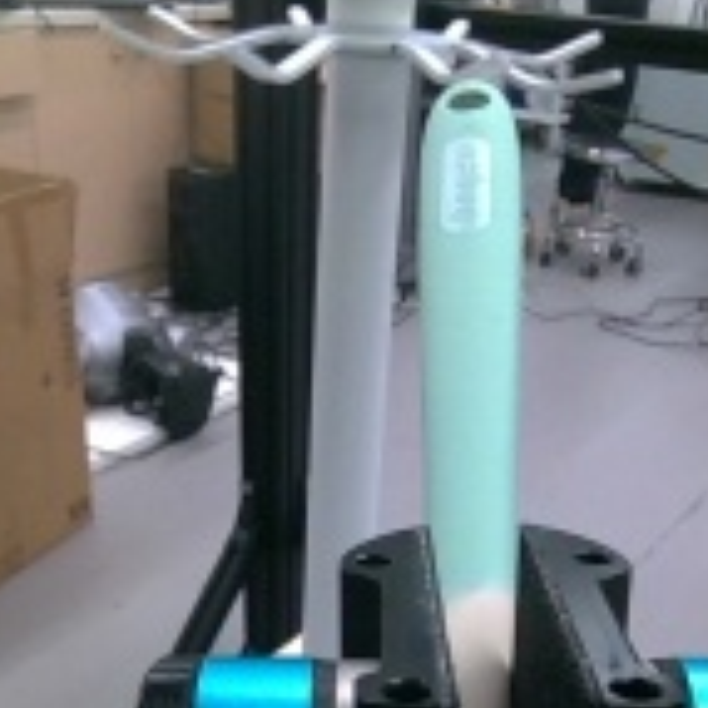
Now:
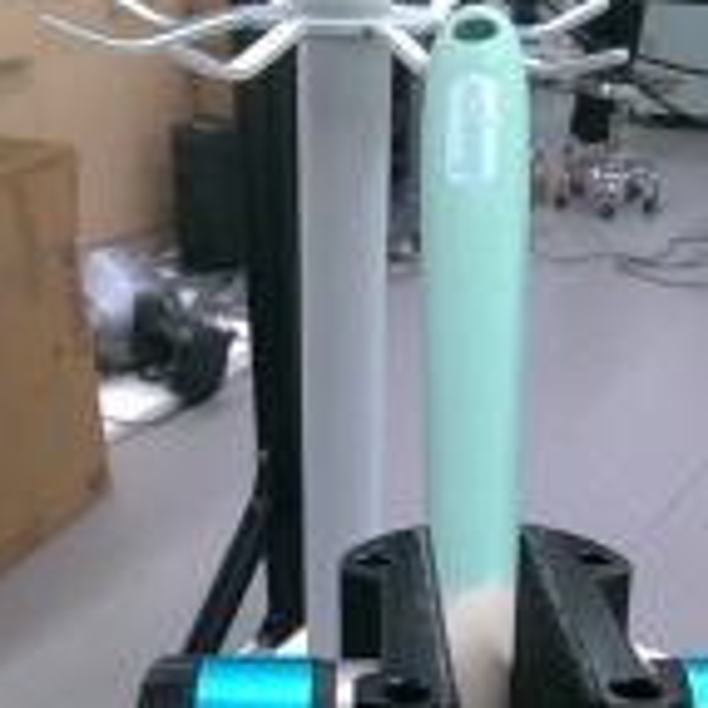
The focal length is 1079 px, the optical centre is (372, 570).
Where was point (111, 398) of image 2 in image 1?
[97, 429]
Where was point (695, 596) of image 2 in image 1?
[671, 639]
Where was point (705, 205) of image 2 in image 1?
[687, 269]
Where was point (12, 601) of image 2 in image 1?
out of view
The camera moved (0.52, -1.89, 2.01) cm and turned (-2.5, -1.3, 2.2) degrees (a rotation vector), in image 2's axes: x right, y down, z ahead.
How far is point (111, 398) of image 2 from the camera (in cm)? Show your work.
Same point in image 1: (97, 429)
Lens distortion: small
Without the rotation = (97, 429) rotated by (2.5, 1.3, -2.2) degrees = (115, 392)
Parallax in y = 392 − 398 = -6 px, too small to triangulate
Depth by eye ≈ 251.3 cm
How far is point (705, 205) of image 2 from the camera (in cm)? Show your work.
Same point in image 1: (687, 269)
Lens distortion: small
Without the rotation = (687, 269) rotated by (2.5, 1.3, -2.2) degrees = (705, 203)
Parallax in y = 203 − 205 = -2 px, too small to triangulate
Depth by eye ≈ 417.3 cm
